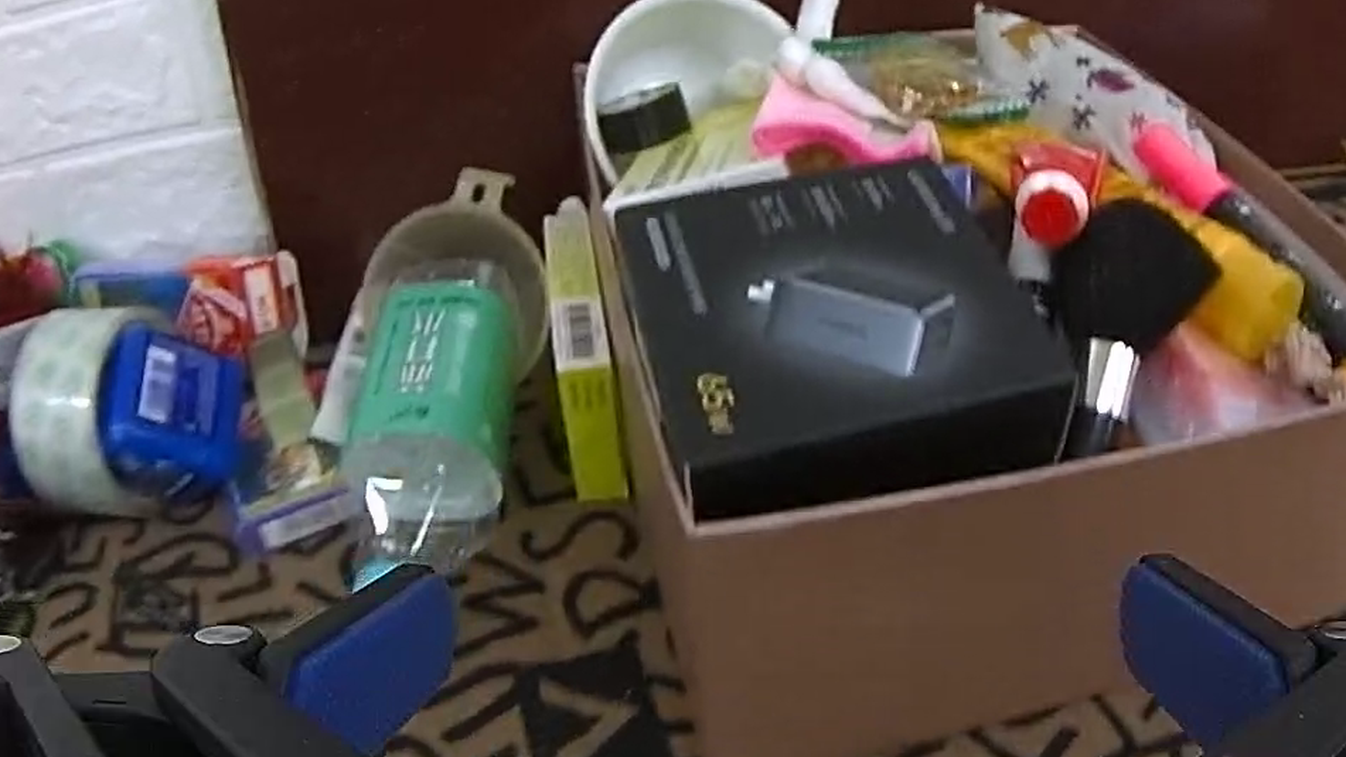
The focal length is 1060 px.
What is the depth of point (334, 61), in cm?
44.3
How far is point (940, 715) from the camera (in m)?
0.31
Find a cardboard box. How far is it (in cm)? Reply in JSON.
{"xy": [838, 631], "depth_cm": 26.9}
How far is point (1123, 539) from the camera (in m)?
0.28
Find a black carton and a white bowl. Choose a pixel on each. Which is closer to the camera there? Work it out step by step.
Black carton: at (838, 337), depth ≈ 26.4 cm
White bowl: at (681, 37), depth ≈ 44.9 cm
Depths: 26.4 < 44.9
Closer to the camera: black carton
